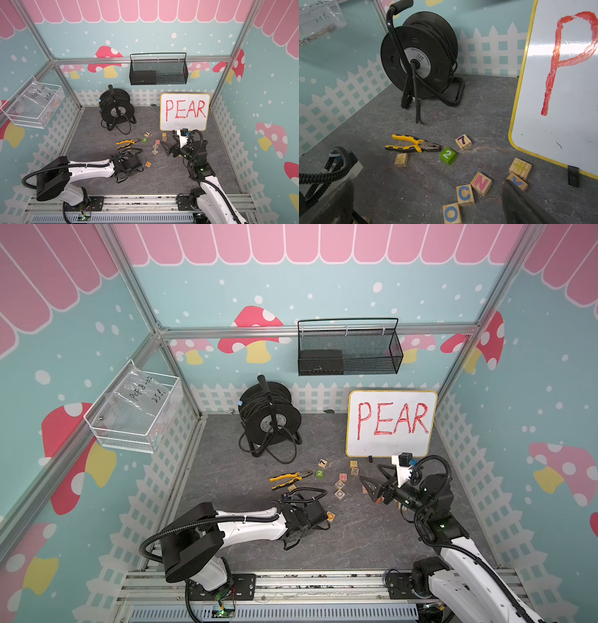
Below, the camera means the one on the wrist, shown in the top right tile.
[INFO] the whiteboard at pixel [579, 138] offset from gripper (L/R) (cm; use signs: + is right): 25
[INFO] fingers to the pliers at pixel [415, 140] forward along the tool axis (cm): 29
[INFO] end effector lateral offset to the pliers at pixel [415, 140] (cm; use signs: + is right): -4
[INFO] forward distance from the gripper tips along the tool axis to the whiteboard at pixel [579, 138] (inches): 6
